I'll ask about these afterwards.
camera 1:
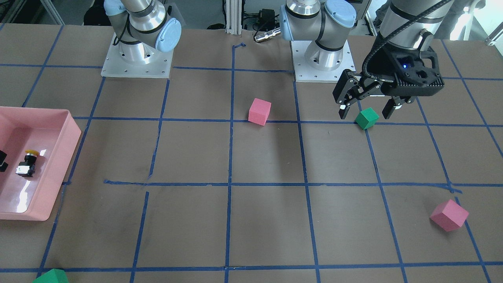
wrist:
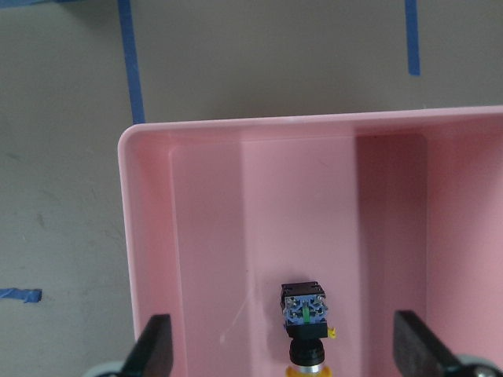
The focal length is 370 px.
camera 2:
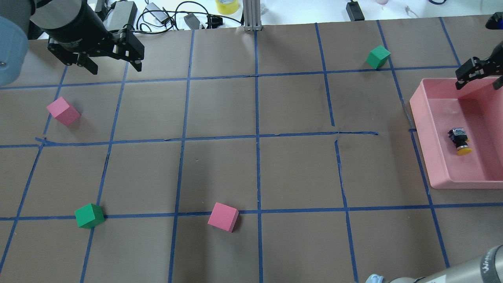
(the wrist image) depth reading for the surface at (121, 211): 31cm
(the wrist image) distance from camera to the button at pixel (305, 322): 29cm
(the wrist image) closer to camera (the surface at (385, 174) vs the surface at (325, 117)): The surface at (325, 117)
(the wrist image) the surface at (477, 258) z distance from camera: 27cm
